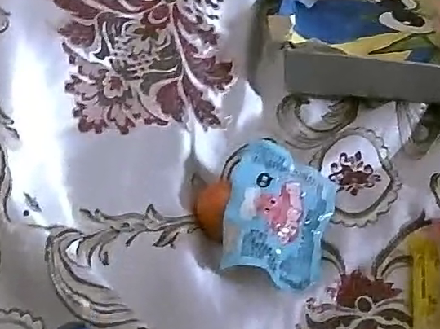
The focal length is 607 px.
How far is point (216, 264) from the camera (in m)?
0.324
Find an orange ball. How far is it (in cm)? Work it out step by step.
Pixel: (212, 198)
Edge pixels: (204, 235), (214, 181)
Size in pixels = √((214 - 204)² + (235 - 181)²) = 55 px
Real size ≈ 3.2 cm
Distance from the camera = focal length × real size / size in pixels = 607 × 3.2 / 55 = 35.3 cm
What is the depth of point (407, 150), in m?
0.421
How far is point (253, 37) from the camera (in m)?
0.467
